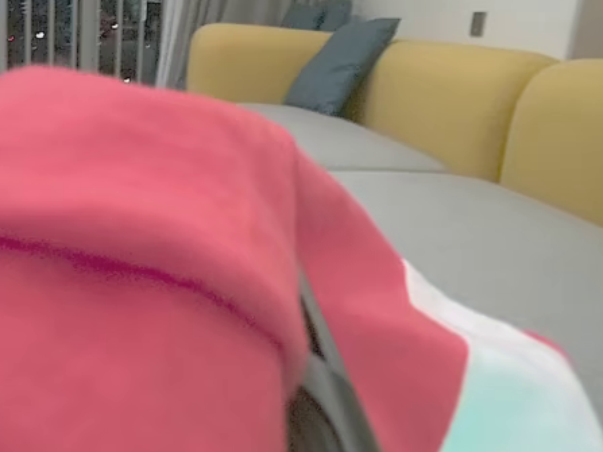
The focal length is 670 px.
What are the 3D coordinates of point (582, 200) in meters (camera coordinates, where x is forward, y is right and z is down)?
(1.592, 0.629, -0.061)

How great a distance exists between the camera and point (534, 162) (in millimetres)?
1754

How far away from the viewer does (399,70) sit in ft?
8.072

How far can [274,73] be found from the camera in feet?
10.054

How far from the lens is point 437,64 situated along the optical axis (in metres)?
2.212

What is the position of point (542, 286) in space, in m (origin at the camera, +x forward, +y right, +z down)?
(0.997, 0.335, 0.083)

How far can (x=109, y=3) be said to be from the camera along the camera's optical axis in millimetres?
4181

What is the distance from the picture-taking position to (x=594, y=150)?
5.119 ft

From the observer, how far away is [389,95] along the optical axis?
250.7 centimetres

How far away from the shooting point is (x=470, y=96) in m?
2.003

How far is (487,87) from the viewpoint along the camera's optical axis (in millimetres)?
1947

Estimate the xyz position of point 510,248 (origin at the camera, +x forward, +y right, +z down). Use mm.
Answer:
(1144, 336, 36)
